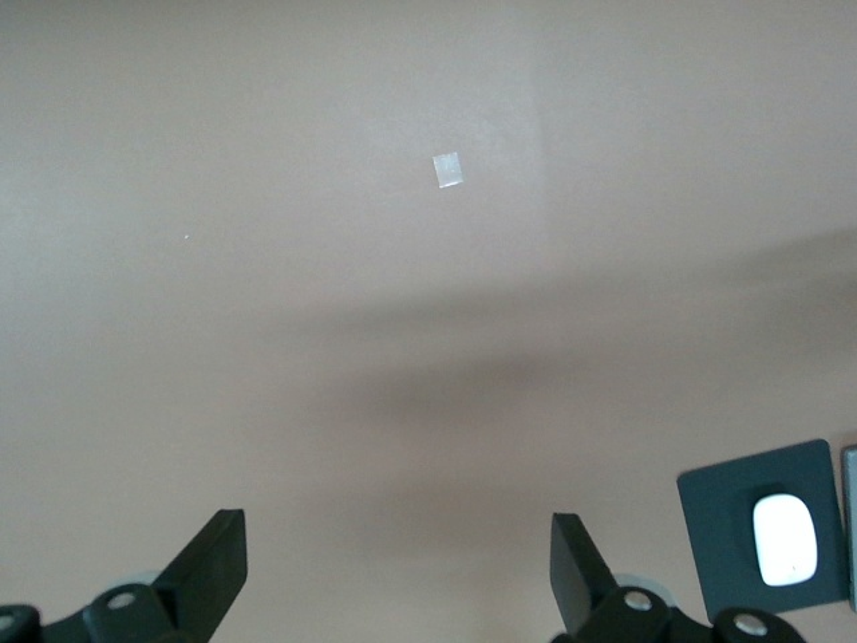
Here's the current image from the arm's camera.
### Edge to edge, how wide is the white mouse at (785, 540), in cm?
Something like 6.0 cm.

